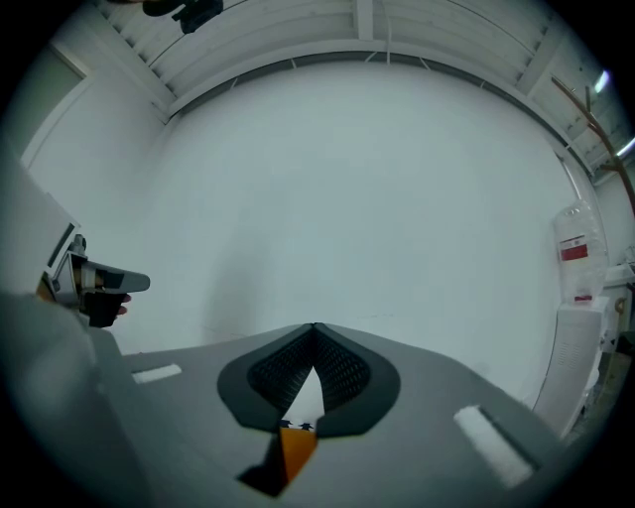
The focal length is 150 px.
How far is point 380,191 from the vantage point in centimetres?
42.3

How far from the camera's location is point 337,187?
0.449 m

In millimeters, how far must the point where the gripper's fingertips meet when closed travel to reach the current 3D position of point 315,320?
307

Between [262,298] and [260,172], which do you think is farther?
[260,172]

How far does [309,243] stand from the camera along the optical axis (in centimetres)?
42.7

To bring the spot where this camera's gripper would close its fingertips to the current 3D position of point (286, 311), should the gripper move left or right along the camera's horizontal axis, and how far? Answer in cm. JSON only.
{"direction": "left", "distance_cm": 7.7}

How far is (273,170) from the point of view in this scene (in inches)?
20.05

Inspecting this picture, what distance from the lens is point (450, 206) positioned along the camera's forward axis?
1.226 ft

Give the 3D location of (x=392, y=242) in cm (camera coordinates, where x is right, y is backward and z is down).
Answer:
(20.9, -38.8, -2.1)

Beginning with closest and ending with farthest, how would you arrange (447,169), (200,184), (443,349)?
(443,349)
(447,169)
(200,184)

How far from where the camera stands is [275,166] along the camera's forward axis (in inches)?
20.17

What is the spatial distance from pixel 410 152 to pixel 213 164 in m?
0.857

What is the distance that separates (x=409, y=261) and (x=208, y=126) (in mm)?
1371

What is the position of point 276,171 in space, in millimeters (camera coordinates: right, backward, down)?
(-147, -506, -291)

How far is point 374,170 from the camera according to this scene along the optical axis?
441 millimetres

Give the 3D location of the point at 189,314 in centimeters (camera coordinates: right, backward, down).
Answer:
(-49.3, -45.4, 24.7)

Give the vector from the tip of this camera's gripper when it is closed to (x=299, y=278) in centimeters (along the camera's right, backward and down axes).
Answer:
(-4.1, -30.5, 2.5)

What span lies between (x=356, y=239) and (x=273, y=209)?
27.9 cm

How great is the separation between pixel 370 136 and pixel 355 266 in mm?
494

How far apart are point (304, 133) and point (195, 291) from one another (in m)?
0.755

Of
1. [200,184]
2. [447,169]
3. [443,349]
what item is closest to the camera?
[443,349]

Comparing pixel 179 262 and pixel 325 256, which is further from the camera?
pixel 179 262

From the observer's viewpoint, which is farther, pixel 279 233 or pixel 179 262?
pixel 179 262

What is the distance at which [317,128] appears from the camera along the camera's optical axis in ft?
1.717

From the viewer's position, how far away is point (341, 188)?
0.446 metres

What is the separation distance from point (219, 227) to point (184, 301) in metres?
0.335

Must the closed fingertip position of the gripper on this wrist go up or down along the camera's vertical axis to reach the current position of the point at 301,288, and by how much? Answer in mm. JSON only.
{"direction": "down", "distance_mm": 51}
